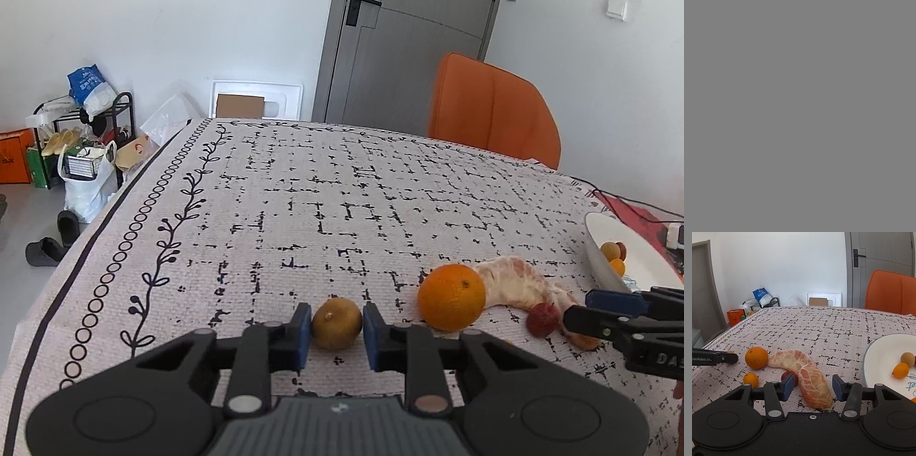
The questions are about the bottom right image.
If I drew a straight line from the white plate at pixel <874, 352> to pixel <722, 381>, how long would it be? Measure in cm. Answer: Best guess: 26.7 cm.
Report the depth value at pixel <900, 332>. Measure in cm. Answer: Maybe 25.8 cm.
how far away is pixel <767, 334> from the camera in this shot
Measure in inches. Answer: About 12.5 in.
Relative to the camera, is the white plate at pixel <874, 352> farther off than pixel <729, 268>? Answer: nope
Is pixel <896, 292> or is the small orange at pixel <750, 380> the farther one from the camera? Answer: Pixel <896, 292> lies farther out.
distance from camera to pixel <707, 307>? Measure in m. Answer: Depth: 1.938 m.
